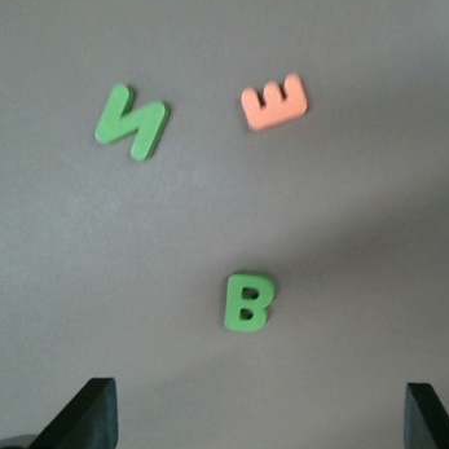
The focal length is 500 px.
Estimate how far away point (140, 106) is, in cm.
26.6
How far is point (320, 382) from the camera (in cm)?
28.5
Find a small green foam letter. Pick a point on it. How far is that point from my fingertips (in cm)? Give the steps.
Where the fingertips would meet: pixel (261, 407), depth ≈ 16.4 cm
Small green foam letter: pixel (146, 120), depth ≈ 26.0 cm
Ahead = object depth - fingertip depth = 26.0 - 16.4 = 9.6 cm
Right of the fingertips ≈ -6.5 cm
Down from the fingertips ≈ -11.2 cm
Total distance = sqrt(ahead^2 + right^2 + down^2) = sqrt(9.6^2 + (-6.5)^2 + (-11.2)^2) = 16.1 cm
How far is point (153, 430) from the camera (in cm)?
28.8
